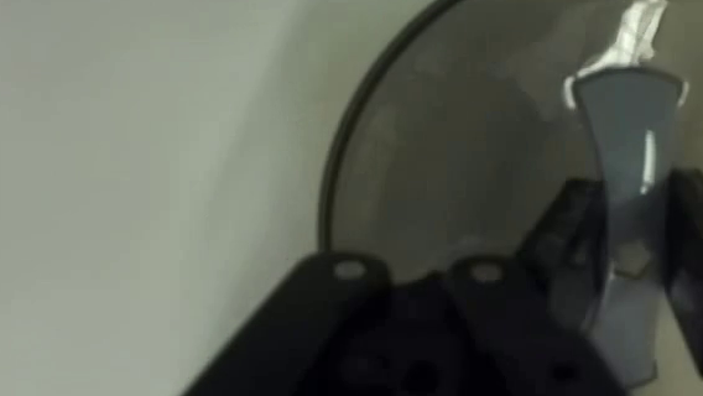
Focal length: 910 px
**Question:** Does the point at column 25, row 64 lie farther from the camera than the point at column 239, row 371? Return a boolean.
**Answer:** True

**Question:** Checking: how far is the point at column 42, row 46 from my camera right now? Give it in inches. A rough figure will do. Just the number.
**Answer:** 8

**Question:** For this image, is the point at column 529, row 15 less than 3 inches away from the camera? Return a boolean.
**Answer:** False

**Question:** Which is nearer to us in this shot, the point at column 692, row 243 or the point at column 178, row 165?
**Answer:** point at column 692, row 243

**Question:** What depth would a depth sensor at the camera report for the point at column 76, row 394? Give it in inches. A rough figure will do. Just the number.
**Answer:** 10

**Question:** How much is the distance from the point at column 76, row 394 to the point at column 692, row 243? Give it in inches. A rough figure will do. Just the number.
**Answer:** 7

**Question:** Estimate how far the point at column 239, row 371 lies from the point at column 529, row 15 in the physical scene. Give it in inches. A rough figure will do. Just the number.
**Answer:** 4

